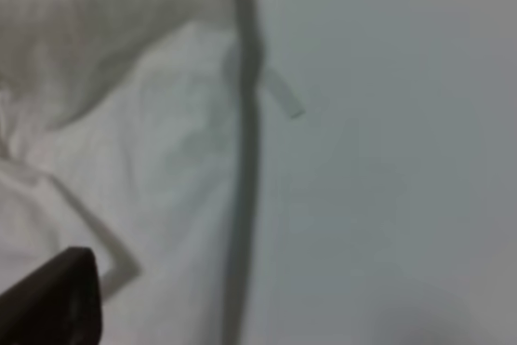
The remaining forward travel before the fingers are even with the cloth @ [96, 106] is 6.3 in.
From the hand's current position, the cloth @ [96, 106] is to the left.
